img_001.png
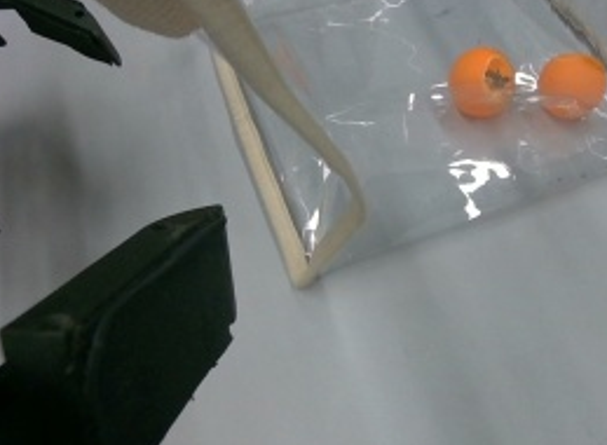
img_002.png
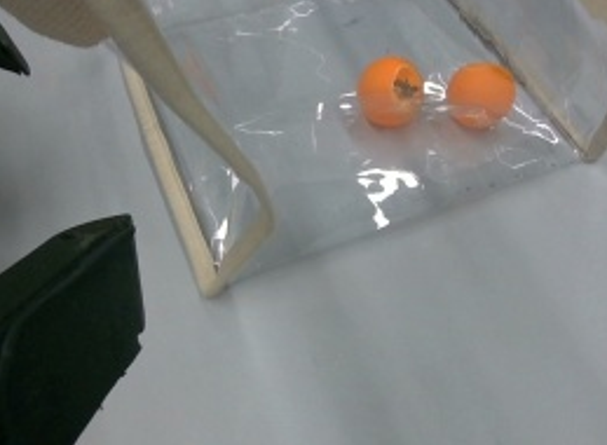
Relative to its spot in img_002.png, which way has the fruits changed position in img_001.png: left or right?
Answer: right
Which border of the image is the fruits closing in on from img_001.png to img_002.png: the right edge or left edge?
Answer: left edge
